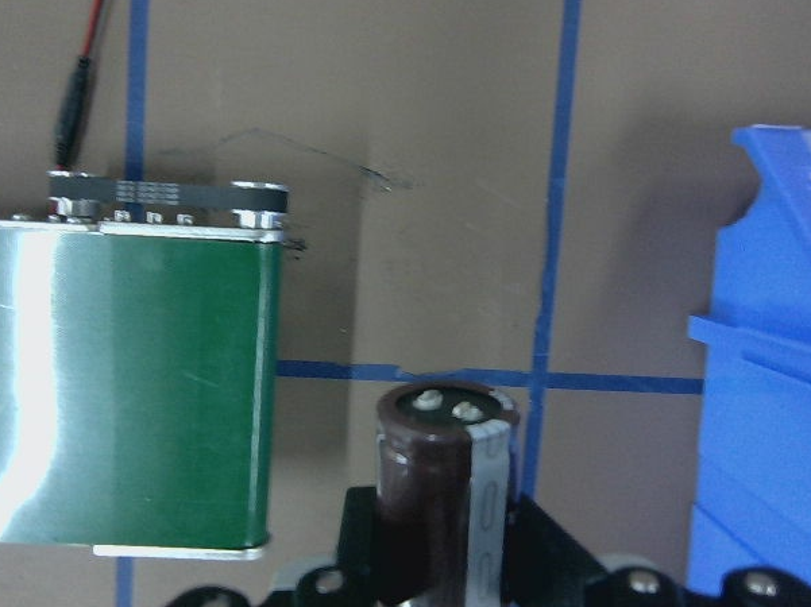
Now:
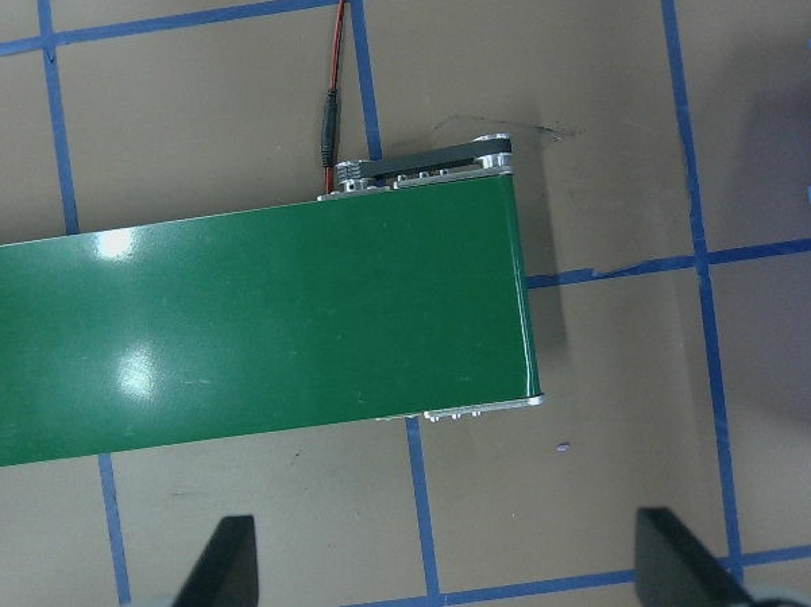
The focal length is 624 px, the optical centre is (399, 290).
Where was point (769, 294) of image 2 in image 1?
[614, 439]
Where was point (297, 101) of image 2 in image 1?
[35, 63]
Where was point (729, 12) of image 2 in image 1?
[645, 66]
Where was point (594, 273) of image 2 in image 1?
[398, 372]
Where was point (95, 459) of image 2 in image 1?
out of view
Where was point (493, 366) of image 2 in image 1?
[203, 498]
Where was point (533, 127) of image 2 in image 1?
[357, 167]
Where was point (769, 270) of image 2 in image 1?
[620, 409]
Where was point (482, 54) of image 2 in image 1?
[304, 52]
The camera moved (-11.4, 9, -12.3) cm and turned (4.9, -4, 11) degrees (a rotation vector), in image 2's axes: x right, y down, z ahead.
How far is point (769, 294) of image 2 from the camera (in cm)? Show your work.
In image 1: (614, 439)
Lens distortion: small
Without the rotation = (614, 439) rotated by (-4.9, 4, -11) degrees = (701, 451)
Shift in y = 451 - 294 = 157 px
Pixels from centre = 451 - 290 = 161 px
Depth = (focal length * move down - pixels from centre * move ahead) / shift = (624 * 9 - 161 * (-12.3)) / 157 = (5616 - (-1980.3)) / 157 = 7596.3 / 157 = 48.4 cm
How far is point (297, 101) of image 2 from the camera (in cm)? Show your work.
In image 1: (35, 63)
Lens distortion: small
Without the rotation = (35, 63) rotated by (-4.9, 4, -11) degrees = (69, 193)
Shift in x = 69 - 297 = -228 px
Pixels from centre = 69 - 399 = -330 px
Depth = (focal length * move right - pixels from centre * move ahead) / shift = (624 * (-11.4) - (-330) * (-12.3)) / (-228) = (-7113.6 - 4059) / (-228) = -11172.6 / (-228) = 49.0 cm
